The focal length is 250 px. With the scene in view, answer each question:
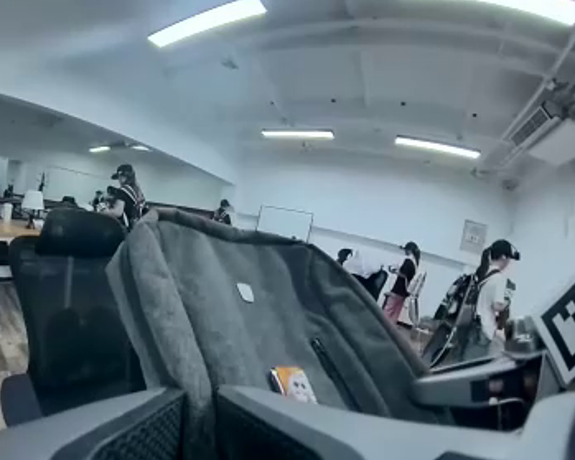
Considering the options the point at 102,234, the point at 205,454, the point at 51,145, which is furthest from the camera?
the point at 51,145

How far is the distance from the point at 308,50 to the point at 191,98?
7.776ft

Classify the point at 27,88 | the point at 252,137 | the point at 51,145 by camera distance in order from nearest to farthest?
the point at 27,88, the point at 51,145, the point at 252,137

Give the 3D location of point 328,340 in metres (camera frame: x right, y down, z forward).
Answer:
(0.041, 0.098, 0.221)

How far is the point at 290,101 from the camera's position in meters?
4.474

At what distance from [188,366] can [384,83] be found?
4.413 m

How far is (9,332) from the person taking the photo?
3.234 ft

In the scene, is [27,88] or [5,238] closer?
[5,238]

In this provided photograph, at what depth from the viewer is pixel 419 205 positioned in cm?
517.5

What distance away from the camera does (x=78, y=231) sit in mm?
683

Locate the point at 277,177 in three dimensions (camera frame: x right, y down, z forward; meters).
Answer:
(-0.199, -1.206, 5.805)

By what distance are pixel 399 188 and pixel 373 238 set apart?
114.3 cm

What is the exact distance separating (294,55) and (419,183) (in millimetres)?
3467

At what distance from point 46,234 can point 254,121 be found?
201.46 inches

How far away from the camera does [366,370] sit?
0.207 metres

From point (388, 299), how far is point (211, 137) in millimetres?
4674

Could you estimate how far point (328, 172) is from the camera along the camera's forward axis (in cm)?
558.4

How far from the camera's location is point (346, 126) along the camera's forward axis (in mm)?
4776

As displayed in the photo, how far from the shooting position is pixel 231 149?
591.5 centimetres

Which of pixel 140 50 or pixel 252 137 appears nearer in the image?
pixel 140 50

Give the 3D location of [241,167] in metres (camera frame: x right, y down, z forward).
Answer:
(-1.068, -1.548, 6.023)

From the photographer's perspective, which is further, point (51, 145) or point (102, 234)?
point (51, 145)

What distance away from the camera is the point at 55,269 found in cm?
60.3
